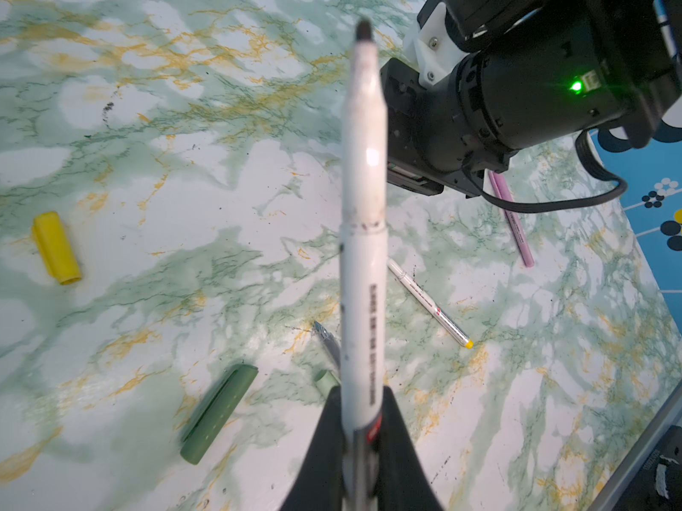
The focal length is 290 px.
The yellow cap @ (55,247) sits 18.4 cm from the camera.
The camera sees the pink pen @ (512,222) at a depth of 36.8 cm.
The point at (359,451) has a depth from the camera of 7.1 cm.
Weighing the point at (309,280) against the point at (493,93) for camera distance, the nearer is the point at (493,93).
Behind the point at (53,259), at a greater camera distance, sits the point at (433,243), by 12.8 cm.
The picture puts the point at (223,409) at a depth of 19.6 cm.
The depth of the point at (414,250) is 29.8 cm.
